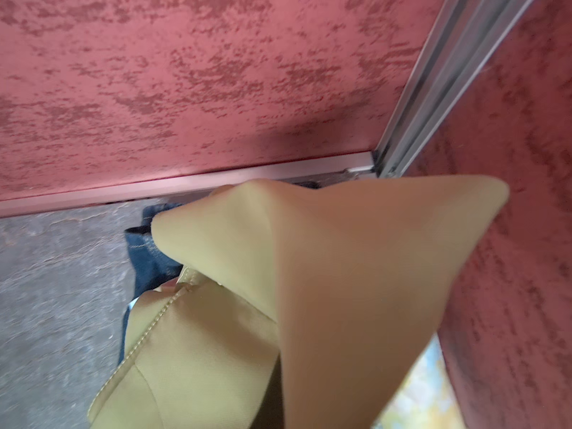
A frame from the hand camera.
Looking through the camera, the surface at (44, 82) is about 7 in away.
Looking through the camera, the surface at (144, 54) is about 7 in away.
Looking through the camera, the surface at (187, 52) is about 7 in away.
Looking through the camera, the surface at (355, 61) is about 7 in away.
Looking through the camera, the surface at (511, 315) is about 6 in away.
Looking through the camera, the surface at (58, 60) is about 7 in away.
